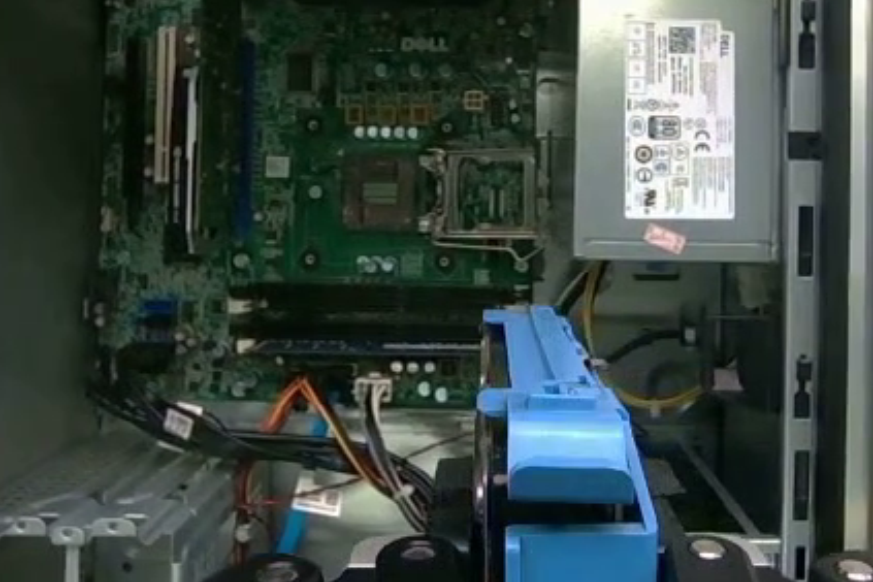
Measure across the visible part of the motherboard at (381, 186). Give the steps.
True span: about 24.4 cm
Opposite edges: (105, 175), (542, 193)
Apparent span = sqrt((542 - 105)^2 + (193 - 175)^2) = 437 px
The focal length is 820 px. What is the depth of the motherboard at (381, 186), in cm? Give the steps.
Depth = focal length * true span / apparent span = 820 * 24.4 / 437 = 45.8 cm
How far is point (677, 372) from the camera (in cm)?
46.4
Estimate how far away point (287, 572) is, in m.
0.107
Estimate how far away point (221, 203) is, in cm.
41.7
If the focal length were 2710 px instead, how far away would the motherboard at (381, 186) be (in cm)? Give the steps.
Depth = focal length * true span / apparent span = 2710 * 24.4 / 437 = 151.3 cm
